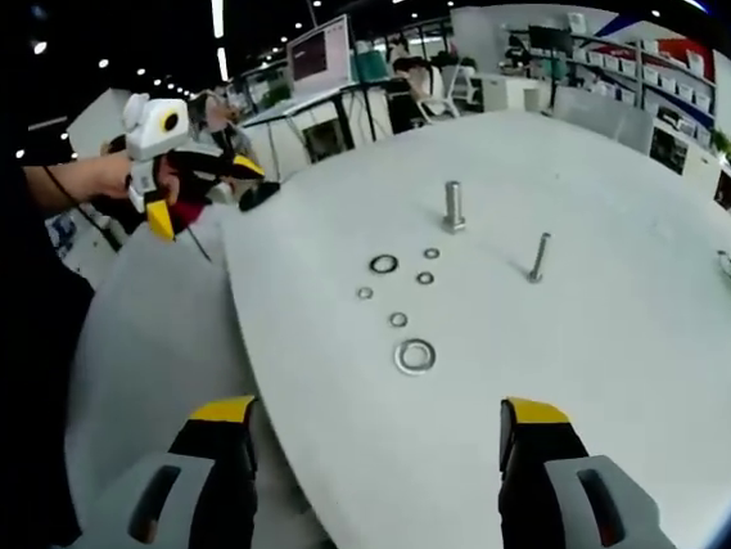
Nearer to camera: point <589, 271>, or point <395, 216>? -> point <589, 271>
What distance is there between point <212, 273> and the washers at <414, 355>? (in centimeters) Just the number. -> 32.5
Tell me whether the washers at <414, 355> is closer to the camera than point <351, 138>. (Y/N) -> Y
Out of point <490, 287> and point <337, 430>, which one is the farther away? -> point <490, 287>
